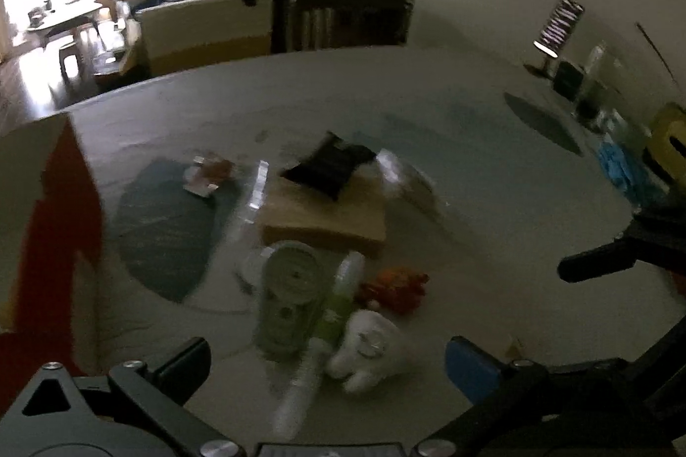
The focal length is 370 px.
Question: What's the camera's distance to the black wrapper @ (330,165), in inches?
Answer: 11.6

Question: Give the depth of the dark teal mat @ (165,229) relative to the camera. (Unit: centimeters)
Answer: 29.7

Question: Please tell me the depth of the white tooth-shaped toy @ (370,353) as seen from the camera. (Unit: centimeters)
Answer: 22.0

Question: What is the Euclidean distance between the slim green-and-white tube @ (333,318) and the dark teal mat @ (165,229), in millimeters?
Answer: 168

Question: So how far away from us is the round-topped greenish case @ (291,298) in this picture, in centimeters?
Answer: 24.2

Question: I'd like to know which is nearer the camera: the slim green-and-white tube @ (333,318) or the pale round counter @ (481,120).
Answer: slim green-and-white tube

